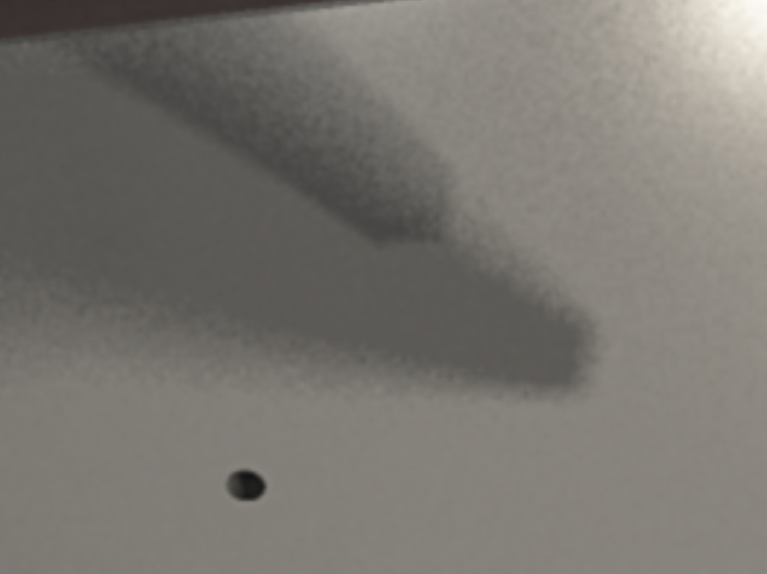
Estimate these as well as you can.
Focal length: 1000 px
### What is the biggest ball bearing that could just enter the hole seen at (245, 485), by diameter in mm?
5

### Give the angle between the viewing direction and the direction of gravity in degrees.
28

